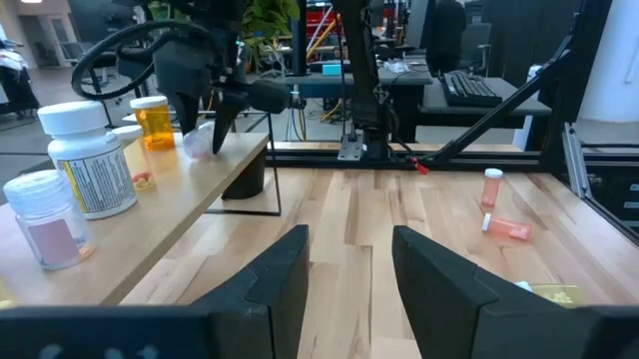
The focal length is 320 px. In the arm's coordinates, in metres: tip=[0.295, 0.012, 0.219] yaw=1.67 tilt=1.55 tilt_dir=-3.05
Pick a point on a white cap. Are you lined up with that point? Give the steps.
White cap: at (72, 118)
Going straight down, the gripper lands: below the image
Error right in the image ≈ -0.200 m
Error up in the image ≈ 0.150 m
Image right, in the arm's axes = (cos(yaw), sin(yaw)) = (cos(1.67), sin(1.67)) = (-0.099, 0.995)
Image up, in the arm's axes = (-sin(yaw), cos(yaw)) = (-0.995, -0.099)
Move = error right × image right + error up × image up = -0.200 × (-0.099, 0.995) + 0.150 × (-0.995, -0.099) = (-0.129, -0.214) m
Goal = tip + move = (0.295, 0.012) + (-0.129, -0.214) = (0.166, -0.202) m
Length of the move = √((-0.129)² + (-0.214)²) = 0.250 m
Lined up (within 0.02 m)? 0.250 ≥ 0.02, so no
